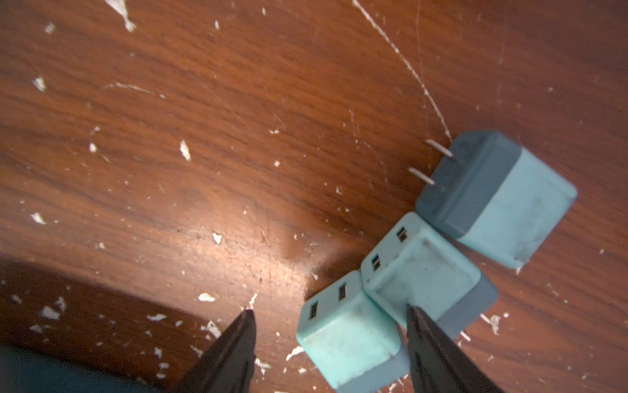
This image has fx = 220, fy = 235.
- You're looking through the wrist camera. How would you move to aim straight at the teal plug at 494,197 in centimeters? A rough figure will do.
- Right: 7 cm, up: 5 cm.
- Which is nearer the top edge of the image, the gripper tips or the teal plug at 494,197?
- The teal plug at 494,197.
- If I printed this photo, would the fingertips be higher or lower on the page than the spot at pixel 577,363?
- Higher.
